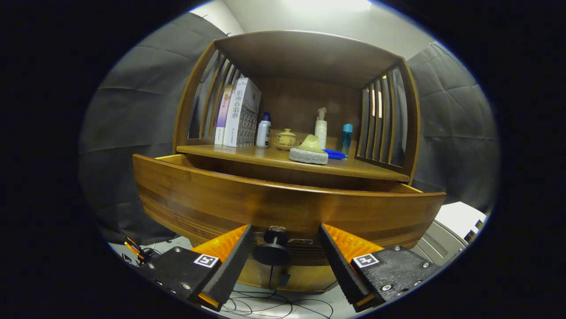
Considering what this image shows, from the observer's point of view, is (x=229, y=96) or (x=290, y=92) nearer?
(x=229, y=96)

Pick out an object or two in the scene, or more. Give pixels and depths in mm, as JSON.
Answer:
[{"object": "white bottle", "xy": [263, 130], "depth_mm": 451}, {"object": "pump bottle", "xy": [321, 128], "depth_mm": 484}, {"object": "blue tube", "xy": [347, 138], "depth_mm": 475}, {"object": "small lidded pot", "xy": [286, 139], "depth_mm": 463}, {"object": "countertop", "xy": [247, 156], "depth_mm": 257}]

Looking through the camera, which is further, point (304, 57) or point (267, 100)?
point (267, 100)

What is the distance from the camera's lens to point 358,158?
53.0 centimetres

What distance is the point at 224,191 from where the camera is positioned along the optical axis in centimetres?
14.0

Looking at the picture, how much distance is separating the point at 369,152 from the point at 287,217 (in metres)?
0.446

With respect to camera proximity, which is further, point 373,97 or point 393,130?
point 373,97

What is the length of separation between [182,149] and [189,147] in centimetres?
1.9

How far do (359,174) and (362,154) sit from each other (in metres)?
0.323

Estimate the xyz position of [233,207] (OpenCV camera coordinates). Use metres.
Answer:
(-0.056, 0.052, 0.142)

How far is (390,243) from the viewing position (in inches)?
5.46

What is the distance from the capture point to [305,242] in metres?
0.143

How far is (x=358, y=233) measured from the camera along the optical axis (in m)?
0.138

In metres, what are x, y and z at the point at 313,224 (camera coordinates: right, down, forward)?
(0.029, 0.072, 0.139)

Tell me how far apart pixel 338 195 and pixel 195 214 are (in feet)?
0.569

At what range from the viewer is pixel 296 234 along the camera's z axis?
142mm

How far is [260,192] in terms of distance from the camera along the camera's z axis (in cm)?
13.6

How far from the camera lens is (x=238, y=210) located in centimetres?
14.3
